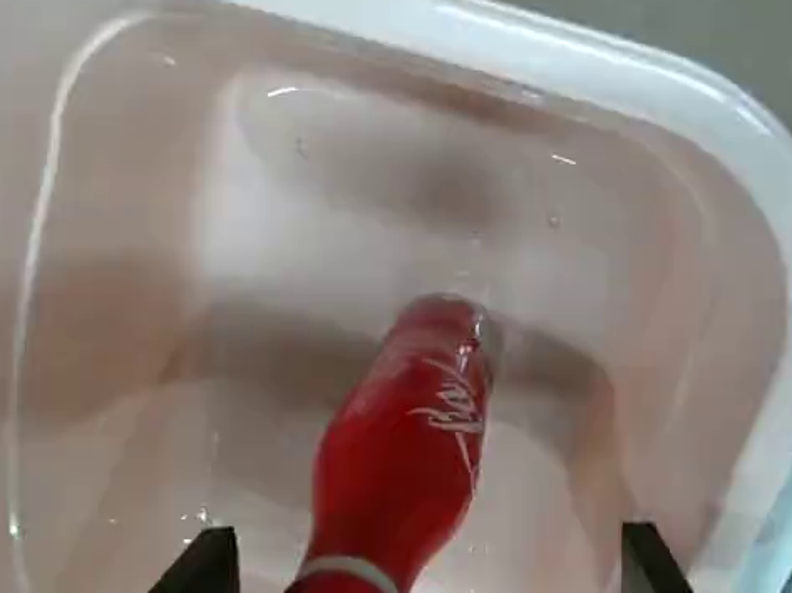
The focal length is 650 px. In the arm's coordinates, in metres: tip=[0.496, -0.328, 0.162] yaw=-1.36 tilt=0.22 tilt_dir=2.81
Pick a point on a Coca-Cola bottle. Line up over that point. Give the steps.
Coca-Cola bottle: at (397, 449)
Spot straight below the gripper: (464, 418)
Gap right in the picture ≈ -0.017 m
Gap up in the picture ≈ 0.001 m
Picture right, in the arm's axes = (cos(yaw), sin(yaw)) = (cos(-1.36), sin(-1.36)) = (0.209, -0.978)
Picture up, in the arm's axes = (-sin(yaw), cos(yaw)) = (0.978, 0.209)
Move = gap right · picture right + gap up · picture up = -0.017 · (0.209, -0.978) + 0.001 · (0.978, 0.209) = (-0.003, 0.017) m
New position = tip + move = (0.496, -0.328) + (-0.003, 0.017) = (0.493, -0.311) m
Distance to move = √((-0.003)² + 0.017²) = 0.017 m
Already lined up (within 0.02 m)? 0.017 < 0.02, so yes
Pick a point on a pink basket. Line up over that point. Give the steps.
Pink basket: at (436, 7)
Spot straight below the gripper: (464, 418)
Gap right in the picture ≈ 0.000 m
Gap up in the picture ≈ 0.116 m
Picture right, in the arm's axes = (cos(yaw), sin(yaw)) = (cos(-1.36), sin(-1.36)) = (0.209, -0.978)
Picture up, in the arm's axes = (-sin(yaw), cos(yaw)) = (0.978, 0.209)
Move = gap right · picture right + gap up · picture up = 0.000 · (0.209, -0.978) + 0.116 · (0.978, 0.209) = (0.113, 0.024) m
New position = tip + move = (0.496, -0.328) + (0.113, 0.024) = (0.609, -0.304) m
Distance to move = √(0.113² + 0.024²) = 0.116 m
Already lined up (within 0.02 m)? 0.116 ≥ 0.02, so no
